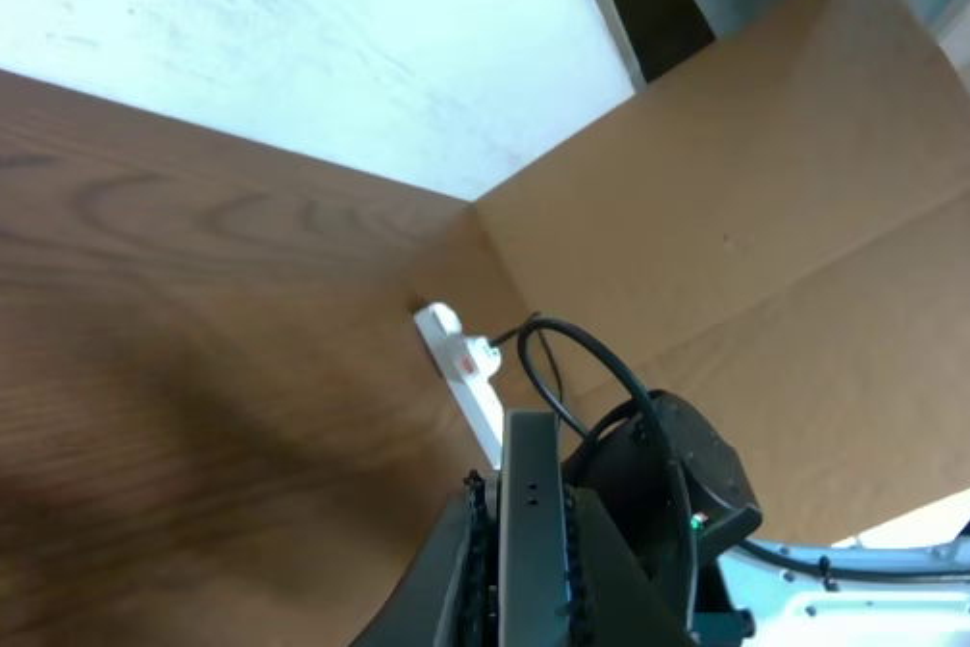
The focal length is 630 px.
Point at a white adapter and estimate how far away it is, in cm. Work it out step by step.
Position in the image: (464, 355)
Edges: (453, 392), (498, 368)
Apparent size = √((498 − 453)² + (392 − 368)²) = 51 px
Real size ≈ 6.0 cm
Distance = focal length × real size / apparent size = 630 × 6.0 / 51 = 74.1 cm
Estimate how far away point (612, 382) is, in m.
1.117
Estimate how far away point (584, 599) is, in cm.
6.3
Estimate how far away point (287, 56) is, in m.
0.543
